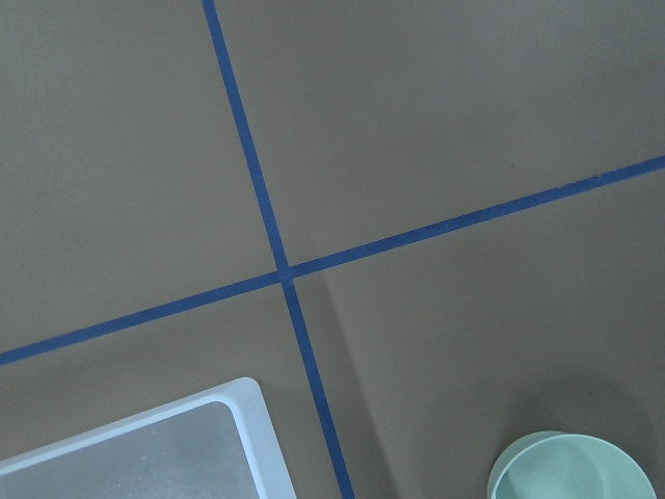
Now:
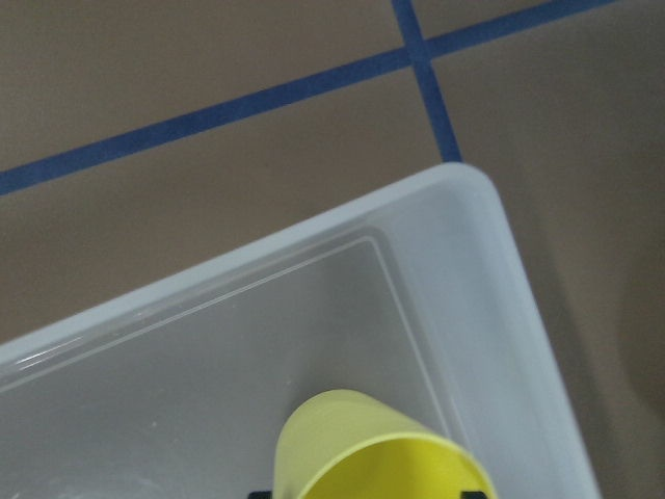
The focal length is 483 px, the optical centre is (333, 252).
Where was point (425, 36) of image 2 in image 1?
[290, 265]
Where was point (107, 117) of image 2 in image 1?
[106, 310]
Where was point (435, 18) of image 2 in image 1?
[296, 253]
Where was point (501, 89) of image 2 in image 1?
[337, 297]
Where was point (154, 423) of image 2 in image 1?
[118, 483]
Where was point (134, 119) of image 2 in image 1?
[120, 311]
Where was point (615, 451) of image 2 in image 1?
out of view
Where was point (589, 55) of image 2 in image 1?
[398, 276]
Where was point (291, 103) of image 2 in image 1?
[207, 304]
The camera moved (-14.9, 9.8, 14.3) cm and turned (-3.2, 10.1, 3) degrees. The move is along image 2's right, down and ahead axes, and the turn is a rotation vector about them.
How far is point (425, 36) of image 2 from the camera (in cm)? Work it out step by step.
In image 1: (290, 265)
Lens distortion: small
Without the rotation = (290, 265) rotated by (3.2, -10.1, -3) degrees = (202, 243)
Shift in x = 202 - 425 = -223 px
Pixels from centre = 202 - 333 = -131 px
Depth = (focal length * move right - pixels from centre * move ahead) / shift = (483 * (-14.9) - (-131) * 14.3) / (-223) = (-7196.7 - (-1873.3)) / (-223) = -5323.4 / (-223) = 23.9 cm
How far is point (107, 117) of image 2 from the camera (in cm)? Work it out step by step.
In image 1: (106, 310)
Lens distortion: small
Without the rotation = (106, 310) rotated by (3.2, -10.1, -3) degrees = (-4, 303)
Shift in y = 303 - 117 = 186 px
Pixels from centre = 303 - 252 = 51 px
Depth = (focal length * move down - pixels from centre * move ahead) / shift = (483 * 9.8 - 51 * 14.3) / 186 = (4733.4 - 729.3) / 186 = 4004.1 / 186 = 21.5 cm
